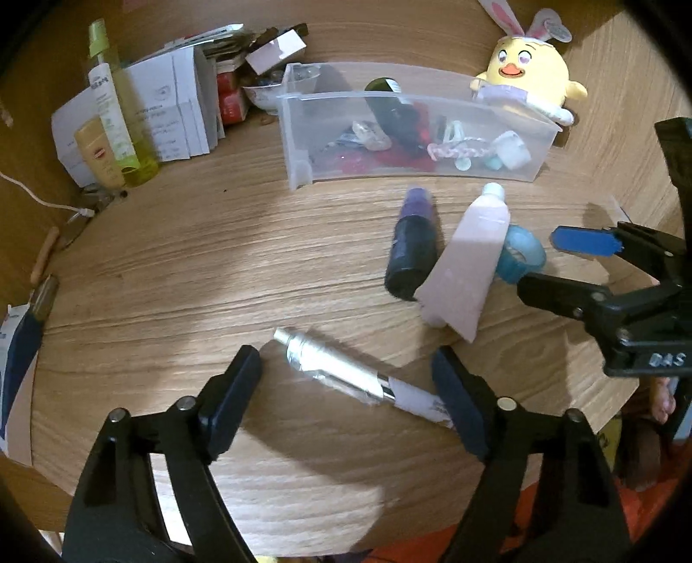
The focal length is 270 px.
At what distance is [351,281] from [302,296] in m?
0.028

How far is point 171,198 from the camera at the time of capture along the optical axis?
0.203 meters

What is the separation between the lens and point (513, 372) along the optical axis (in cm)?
11.5

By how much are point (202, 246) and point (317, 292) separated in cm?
9.2

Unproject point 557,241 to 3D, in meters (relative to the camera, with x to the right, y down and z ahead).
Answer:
(0.165, -0.030, 0.158)

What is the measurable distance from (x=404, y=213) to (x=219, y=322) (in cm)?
12.4

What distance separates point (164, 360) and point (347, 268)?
0.119 m

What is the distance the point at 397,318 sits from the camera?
0.135 metres

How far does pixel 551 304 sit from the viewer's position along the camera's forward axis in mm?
104

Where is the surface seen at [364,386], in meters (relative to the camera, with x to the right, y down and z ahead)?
(0.008, 0.045, 0.108)

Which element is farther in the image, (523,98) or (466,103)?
(523,98)

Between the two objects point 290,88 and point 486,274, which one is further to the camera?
point 290,88

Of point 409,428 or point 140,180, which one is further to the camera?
point 140,180

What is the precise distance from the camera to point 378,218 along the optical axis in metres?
0.180

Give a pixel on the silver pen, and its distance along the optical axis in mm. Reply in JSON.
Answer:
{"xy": [346, 375], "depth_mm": 111}

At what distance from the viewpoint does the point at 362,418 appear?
10.6cm

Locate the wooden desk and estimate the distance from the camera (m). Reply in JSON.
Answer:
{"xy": [173, 269], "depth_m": 0.155}

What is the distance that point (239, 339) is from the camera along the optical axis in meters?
0.128

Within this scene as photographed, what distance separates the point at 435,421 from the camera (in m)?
0.101
